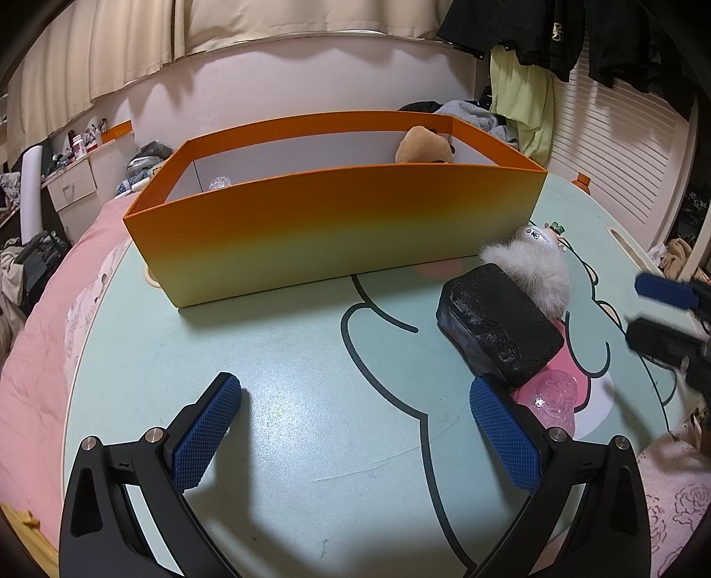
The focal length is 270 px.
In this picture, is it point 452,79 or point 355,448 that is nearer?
point 355,448

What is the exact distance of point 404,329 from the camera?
134mm

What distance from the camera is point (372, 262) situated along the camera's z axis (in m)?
0.155

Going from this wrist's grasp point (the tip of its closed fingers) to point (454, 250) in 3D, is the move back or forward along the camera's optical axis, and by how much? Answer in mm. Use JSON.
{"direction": "forward", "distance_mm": 35}

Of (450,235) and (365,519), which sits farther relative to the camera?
(450,235)

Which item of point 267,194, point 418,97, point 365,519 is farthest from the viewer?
point 418,97

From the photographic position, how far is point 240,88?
94.2 cm

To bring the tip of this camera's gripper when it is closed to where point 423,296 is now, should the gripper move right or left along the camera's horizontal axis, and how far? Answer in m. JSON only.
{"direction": "right", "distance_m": 0.038}

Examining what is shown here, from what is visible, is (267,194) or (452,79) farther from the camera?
(452,79)

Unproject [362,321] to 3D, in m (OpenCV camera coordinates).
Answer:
(0.004, 0.012, 0.138)

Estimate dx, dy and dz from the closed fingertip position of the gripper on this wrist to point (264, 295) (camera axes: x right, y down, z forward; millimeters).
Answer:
(-51, -37, 19)

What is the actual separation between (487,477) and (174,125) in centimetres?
163.8

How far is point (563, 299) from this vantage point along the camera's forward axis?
0.345 ft

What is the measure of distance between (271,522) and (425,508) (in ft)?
0.187

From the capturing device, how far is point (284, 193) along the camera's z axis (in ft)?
0.360

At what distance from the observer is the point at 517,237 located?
16.1cm

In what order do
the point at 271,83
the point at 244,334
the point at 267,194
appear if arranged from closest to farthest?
the point at 267,194 < the point at 244,334 < the point at 271,83

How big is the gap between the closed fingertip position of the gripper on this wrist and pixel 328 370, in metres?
0.017

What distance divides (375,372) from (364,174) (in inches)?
3.45

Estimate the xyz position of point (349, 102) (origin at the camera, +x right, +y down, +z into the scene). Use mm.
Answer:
(-22, -962, 1100)

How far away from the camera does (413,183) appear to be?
0.395 feet

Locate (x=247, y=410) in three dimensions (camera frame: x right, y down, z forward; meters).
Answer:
(-0.045, 0.048, 0.103)

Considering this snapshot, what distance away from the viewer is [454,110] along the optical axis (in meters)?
0.938

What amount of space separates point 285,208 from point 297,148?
125 millimetres

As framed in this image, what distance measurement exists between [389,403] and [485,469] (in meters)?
0.051

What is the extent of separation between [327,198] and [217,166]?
0.476 feet

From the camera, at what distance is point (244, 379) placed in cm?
11.3
